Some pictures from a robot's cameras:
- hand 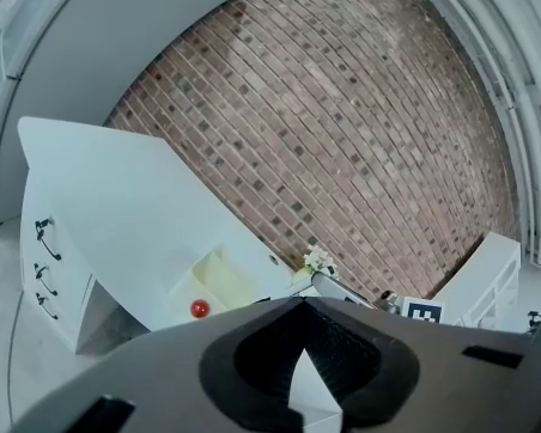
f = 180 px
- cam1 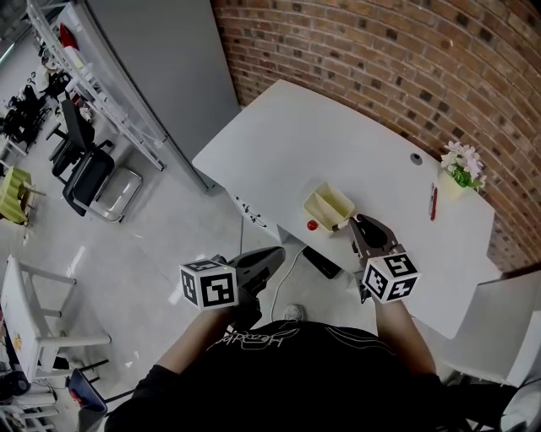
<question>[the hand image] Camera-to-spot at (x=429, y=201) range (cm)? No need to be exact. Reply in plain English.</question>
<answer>I'd say 74 cm.</answer>
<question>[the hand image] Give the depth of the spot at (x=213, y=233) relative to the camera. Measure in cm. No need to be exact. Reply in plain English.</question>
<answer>Approximately 57 cm.</answer>
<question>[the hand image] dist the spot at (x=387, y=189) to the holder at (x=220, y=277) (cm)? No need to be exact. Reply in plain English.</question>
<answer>approx 81 cm</answer>
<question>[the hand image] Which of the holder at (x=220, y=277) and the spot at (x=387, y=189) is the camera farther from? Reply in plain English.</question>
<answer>The spot at (x=387, y=189) sits farther back.</answer>
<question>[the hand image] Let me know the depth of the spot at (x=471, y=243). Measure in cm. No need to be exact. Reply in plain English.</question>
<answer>The spot at (x=471, y=243) sits about 79 cm away.</answer>
